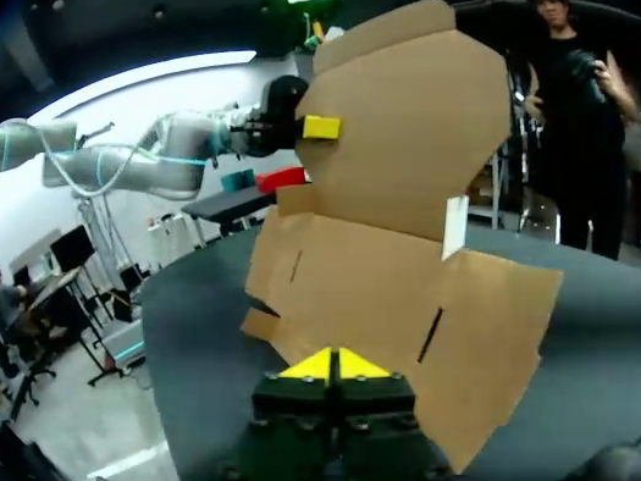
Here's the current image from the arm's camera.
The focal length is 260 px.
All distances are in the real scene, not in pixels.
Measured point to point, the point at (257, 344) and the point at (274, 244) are 144 mm apart.
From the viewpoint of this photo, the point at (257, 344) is 316 mm away.
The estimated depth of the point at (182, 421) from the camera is 201 mm.
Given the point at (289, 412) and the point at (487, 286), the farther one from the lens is the point at (487, 286).
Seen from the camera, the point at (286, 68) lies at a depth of 3193 mm.
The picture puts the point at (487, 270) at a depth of 144 mm.
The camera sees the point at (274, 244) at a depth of 366 mm.
